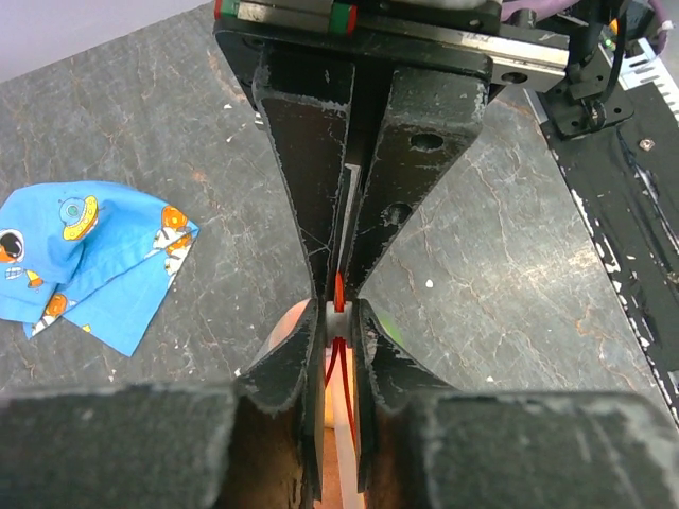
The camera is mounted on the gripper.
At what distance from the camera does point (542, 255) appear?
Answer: 37.5 cm
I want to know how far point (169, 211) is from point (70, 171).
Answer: 18.1 cm
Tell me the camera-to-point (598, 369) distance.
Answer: 33.8 cm
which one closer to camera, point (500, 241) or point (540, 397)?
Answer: point (540, 397)
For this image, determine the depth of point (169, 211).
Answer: 45.6 cm
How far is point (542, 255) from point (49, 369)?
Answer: 52.2 cm
